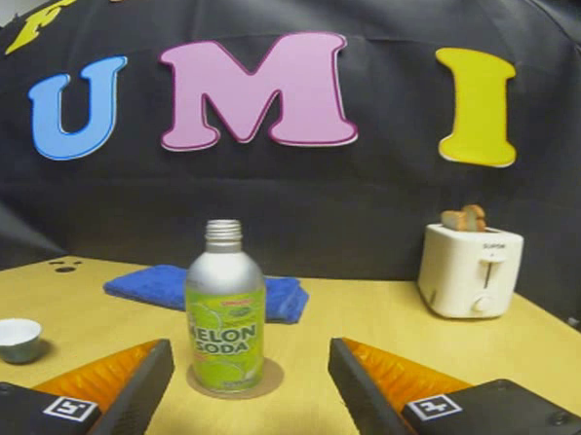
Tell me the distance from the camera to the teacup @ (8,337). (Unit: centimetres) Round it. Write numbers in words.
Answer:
twenty-nine centimetres
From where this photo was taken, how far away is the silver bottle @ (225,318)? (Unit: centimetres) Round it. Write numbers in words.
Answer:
twenty-five centimetres
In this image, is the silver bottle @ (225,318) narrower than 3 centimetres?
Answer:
no
